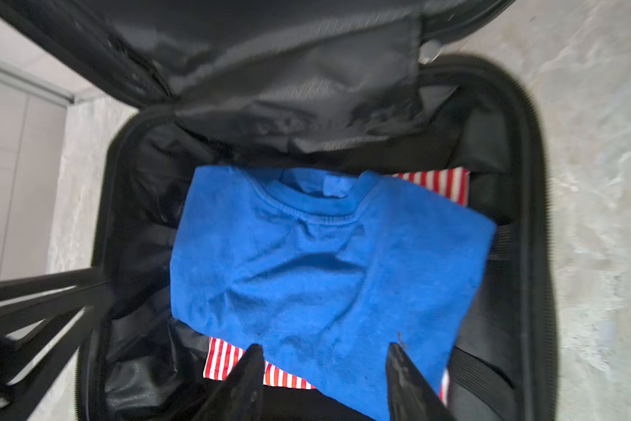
Q1. When the blue shirt at pixel column 322, row 265 is moved to the striped cloth at pixel column 448, row 183, does it go right or left in the photo?
A1. right

Q2. So in this shot, is the luggage right or left of the striped cloth at pixel column 448, row 183?
A2. left

Q3. Would the blue shirt at pixel column 322, row 265 be narrow enough to fit between fingers spread 3 inches apart? Write 1 for yes and 0 for no.
A3. 0

Q4. The striped cloth at pixel column 448, row 183 doesn't move. Which direction in the frame, up or down, does the luggage have to travel to reach it?
A4. down

